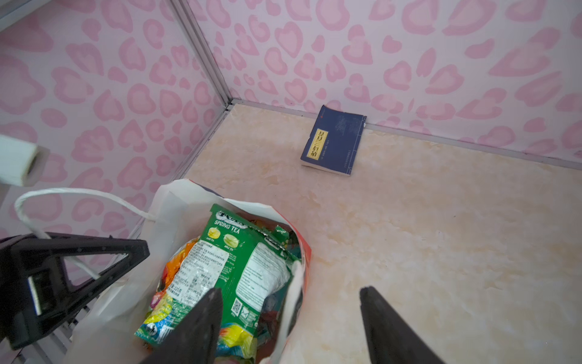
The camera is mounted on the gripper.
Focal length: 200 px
**Question:** xyz of the blue booklet relative to the camera, in millimetres, axes x forward, y right, z up.
**Answer:** (532, 113, 93)

**Question:** Express the location of the green packet relative to the camera as a 3D vector in millimetres, with the axes being x forward, y right, z up.
**Answer:** (226, -55, -81)

